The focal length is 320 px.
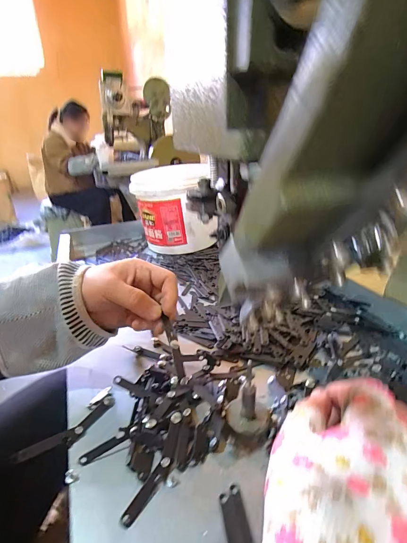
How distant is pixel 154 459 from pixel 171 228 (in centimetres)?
44.6

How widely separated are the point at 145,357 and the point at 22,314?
0.14m

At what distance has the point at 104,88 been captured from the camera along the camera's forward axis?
221.9 cm

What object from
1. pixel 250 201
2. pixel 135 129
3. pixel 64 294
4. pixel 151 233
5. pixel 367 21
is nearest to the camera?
pixel 367 21

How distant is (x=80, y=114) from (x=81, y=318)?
2.53 meters

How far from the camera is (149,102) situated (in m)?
2.29

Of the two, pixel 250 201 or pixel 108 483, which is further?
pixel 108 483

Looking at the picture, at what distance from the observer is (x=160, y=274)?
0.32 metres

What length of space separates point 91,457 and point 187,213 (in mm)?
455

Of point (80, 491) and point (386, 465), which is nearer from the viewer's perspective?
point (386, 465)

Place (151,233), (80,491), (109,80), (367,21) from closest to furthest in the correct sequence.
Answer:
(367,21), (80,491), (151,233), (109,80)

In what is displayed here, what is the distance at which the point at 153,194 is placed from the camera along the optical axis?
1.970ft

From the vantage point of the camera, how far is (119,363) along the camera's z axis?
0.37m

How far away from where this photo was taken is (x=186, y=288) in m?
0.53

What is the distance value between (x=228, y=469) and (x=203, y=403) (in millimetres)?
67

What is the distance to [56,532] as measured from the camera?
483 mm

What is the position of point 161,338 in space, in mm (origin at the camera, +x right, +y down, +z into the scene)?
(-53, 85, 401)

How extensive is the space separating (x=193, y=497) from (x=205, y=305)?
0.26 m

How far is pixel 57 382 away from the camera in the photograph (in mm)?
521

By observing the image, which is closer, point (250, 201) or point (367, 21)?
point (367, 21)

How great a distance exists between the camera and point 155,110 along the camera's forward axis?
2.32m

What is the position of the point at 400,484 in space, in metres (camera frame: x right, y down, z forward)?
(0.083, 0.090, 0.133)

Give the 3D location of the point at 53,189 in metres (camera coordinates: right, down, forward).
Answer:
(-1.167, -0.639, 2.445)
